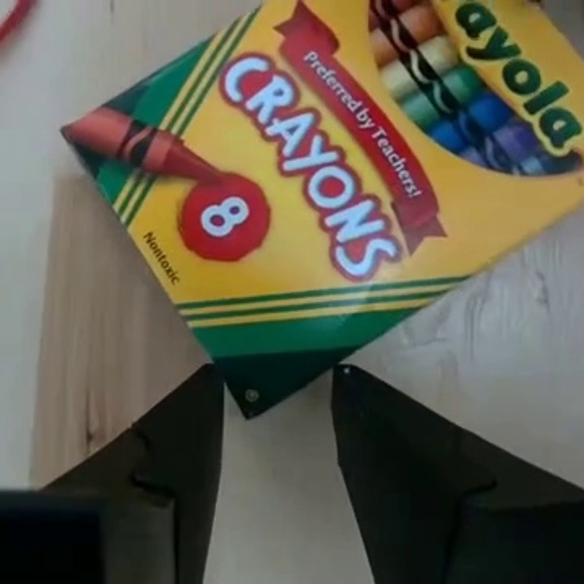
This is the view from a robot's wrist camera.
* **gripper-frame in-plane end effector move to the yellow-and-green Crayola crayon box seen at <364, 140>:** right 15 mm, then up 48 mm
* **the yellow-and-green Crayola crayon box seen at <364, 140> along-axis offset from fingertips:** 9 mm
